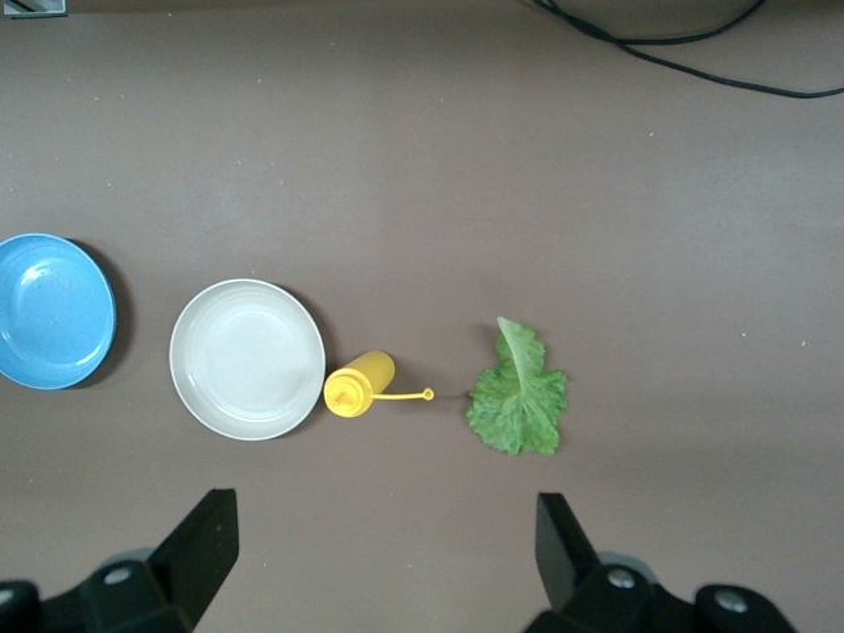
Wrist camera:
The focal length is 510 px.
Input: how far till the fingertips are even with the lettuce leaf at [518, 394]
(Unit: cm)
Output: 41.9 centimeters along the approach axis.
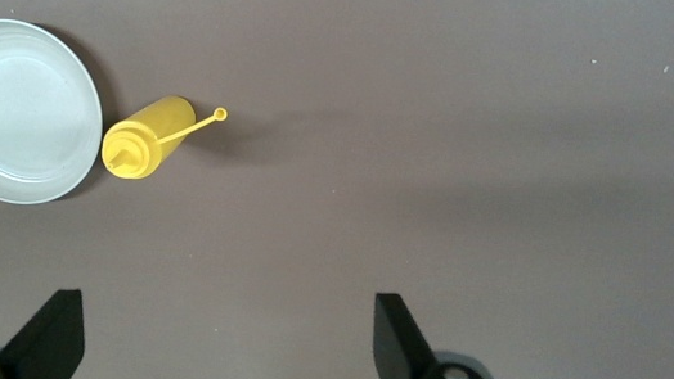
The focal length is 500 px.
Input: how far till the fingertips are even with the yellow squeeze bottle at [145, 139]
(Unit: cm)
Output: 22.8 centimeters along the approach axis.
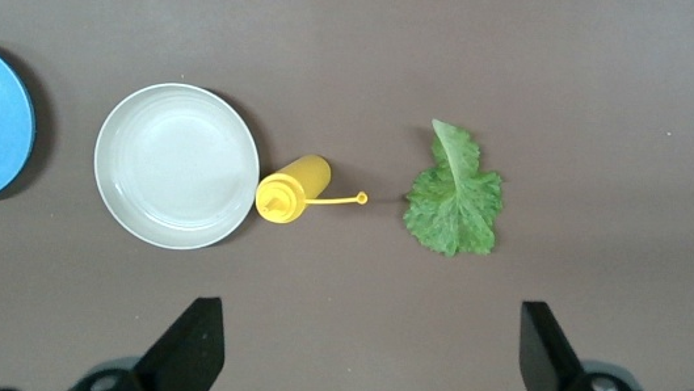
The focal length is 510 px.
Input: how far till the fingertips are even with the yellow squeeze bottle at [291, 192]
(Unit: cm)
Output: 30.0 centimeters along the approach axis.
